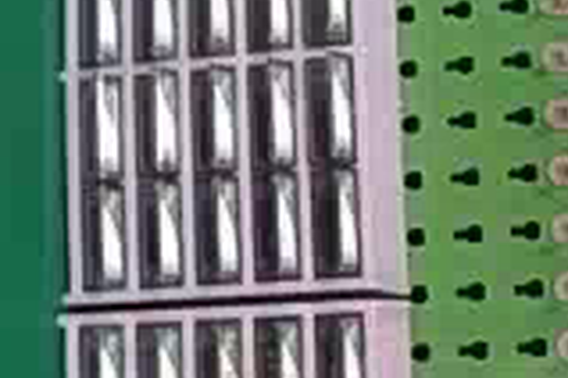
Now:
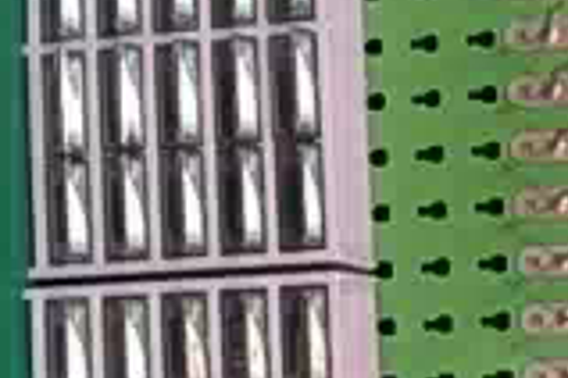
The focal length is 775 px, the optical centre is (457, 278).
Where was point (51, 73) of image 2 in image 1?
[88, 99]
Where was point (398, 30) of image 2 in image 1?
[433, 52]
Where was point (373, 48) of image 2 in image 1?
[408, 70]
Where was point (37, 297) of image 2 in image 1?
[71, 324]
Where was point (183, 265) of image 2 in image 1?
[218, 293]
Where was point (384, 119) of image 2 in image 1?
[419, 142]
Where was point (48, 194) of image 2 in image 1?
[83, 221]
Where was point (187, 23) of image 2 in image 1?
[223, 48]
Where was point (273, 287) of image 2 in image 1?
[308, 315]
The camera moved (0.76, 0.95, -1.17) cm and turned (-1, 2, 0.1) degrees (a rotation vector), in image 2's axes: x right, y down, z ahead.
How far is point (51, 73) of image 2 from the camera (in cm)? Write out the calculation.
In image 1: (88, 99)
Lens distortion: small
Corrected for the turn = (88, 99) rotated by (1, -2, -0.1) degrees = (52, 82)
Shift in y = 82 − 73 = 9 px, too small to triangulate
Depth by eye ≈ 54.6 cm
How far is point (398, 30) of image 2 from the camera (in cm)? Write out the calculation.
In image 1: (433, 52)
Lens distortion: small
Corrected for the turn = (433, 52) rotated by (1, -2, -0.1) degrees = (405, 37)
Shift in x = 405 − 398 = 7 px, too small to triangulate
Depth by eye ≈ 68.3 cm
